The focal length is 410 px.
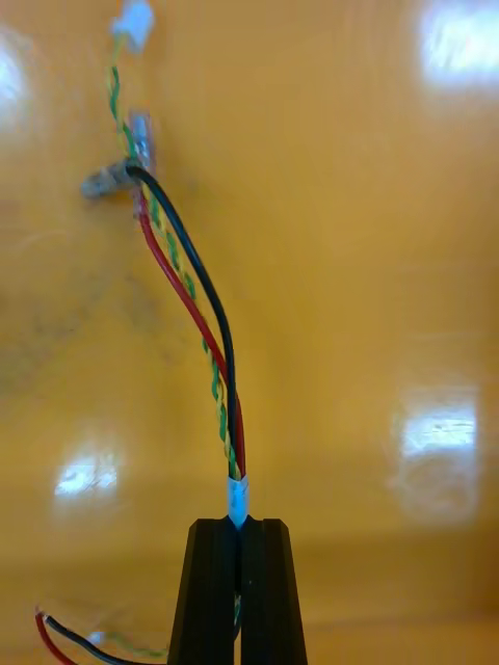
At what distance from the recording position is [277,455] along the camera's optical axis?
127 mm

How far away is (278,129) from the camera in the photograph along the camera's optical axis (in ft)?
0.313

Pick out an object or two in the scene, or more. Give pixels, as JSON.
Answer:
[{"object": "cable", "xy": [208, 348]}]

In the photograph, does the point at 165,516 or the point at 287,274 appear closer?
the point at 287,274

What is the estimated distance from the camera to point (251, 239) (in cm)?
10.4

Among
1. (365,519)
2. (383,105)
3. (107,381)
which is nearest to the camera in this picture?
(383,105)

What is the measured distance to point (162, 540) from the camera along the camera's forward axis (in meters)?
0.136

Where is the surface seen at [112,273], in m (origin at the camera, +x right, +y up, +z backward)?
(-0.033, 0.015, -0.106)

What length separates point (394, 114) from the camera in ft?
0.313

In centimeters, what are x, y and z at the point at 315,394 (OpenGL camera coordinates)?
(2.2, -1.8, -12.0)

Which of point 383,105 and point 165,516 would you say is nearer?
point 383,105

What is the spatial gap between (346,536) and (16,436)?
4.38 inches

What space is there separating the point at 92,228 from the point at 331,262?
61 millimetres

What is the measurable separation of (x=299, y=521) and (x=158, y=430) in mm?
57

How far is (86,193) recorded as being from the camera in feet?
0.324

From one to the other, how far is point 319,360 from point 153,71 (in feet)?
0.270

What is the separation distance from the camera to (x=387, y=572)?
145 mm

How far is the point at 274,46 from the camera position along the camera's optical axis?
0.090 meters
